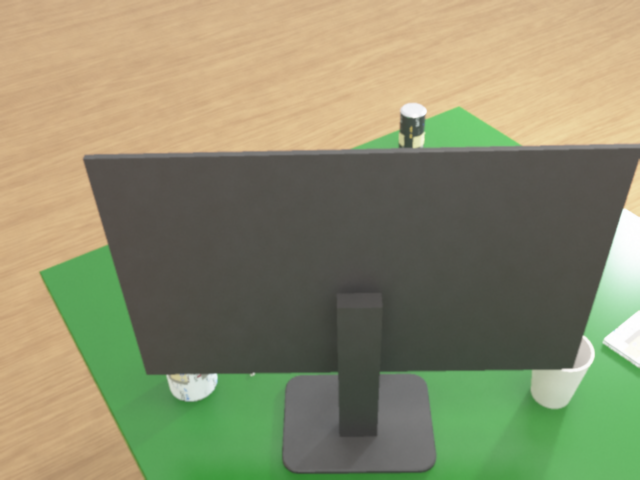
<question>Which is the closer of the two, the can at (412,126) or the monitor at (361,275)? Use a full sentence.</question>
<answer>Measured from the camera, the closer of the can at (412,126) and the monitor at (361,275) is the monitor.</answer>
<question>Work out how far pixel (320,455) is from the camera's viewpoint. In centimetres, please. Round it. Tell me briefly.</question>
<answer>The depth of pixel (320,455) is 102 cm.</answer>
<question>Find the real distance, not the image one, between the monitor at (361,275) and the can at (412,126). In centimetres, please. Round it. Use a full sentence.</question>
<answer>A straight line from the monitor at (361,275) to the can at (412,126) would be 69 cm long.</answer>
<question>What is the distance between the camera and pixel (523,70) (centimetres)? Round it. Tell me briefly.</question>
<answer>The camera sees pixel (523,70) at a depth of 343 cm.</answer>
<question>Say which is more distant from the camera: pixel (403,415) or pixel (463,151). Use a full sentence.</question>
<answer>Comparing how far pixel (403,415) and pixel (463,151) are from the camera, the farther is pixel (403,415).</answer>
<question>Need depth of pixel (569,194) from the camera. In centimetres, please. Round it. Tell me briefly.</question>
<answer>The z-distance from the camera to pixel (569,194) is 78 cm.</answer>
